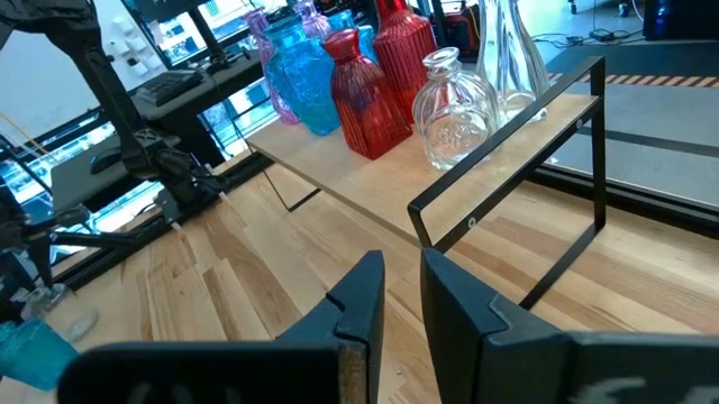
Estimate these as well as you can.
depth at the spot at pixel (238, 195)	74.7 cm.
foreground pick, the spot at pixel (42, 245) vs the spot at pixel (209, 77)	The spot at pixel (42, 245).
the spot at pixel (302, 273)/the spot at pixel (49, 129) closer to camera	The spot at pixel (302, 273).
